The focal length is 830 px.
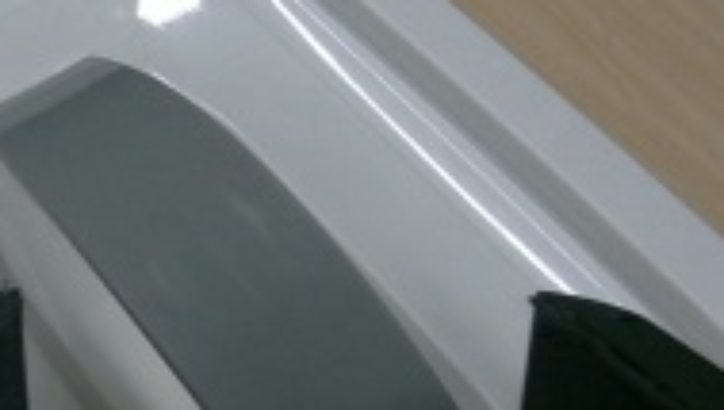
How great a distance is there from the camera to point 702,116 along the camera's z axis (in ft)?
1.272

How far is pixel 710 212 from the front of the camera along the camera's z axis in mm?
358

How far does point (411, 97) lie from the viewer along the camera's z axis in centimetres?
31.3

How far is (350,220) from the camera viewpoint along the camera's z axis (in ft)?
0.931

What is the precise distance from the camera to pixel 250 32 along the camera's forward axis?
12.41 inches

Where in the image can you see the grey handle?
(258, 350)
